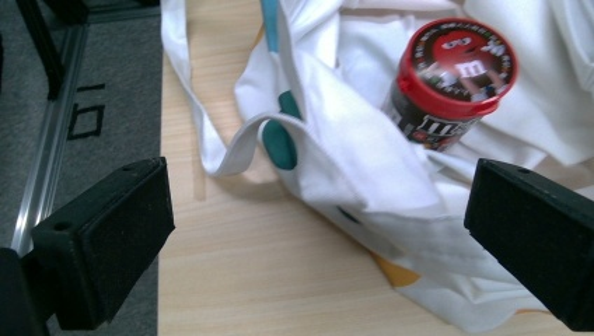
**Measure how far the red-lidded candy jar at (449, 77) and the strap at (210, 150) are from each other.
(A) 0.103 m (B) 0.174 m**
(B)

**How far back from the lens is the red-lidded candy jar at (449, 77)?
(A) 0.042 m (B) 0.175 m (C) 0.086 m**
(B)

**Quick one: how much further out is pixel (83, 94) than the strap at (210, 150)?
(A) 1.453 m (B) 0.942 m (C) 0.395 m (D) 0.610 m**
(B)

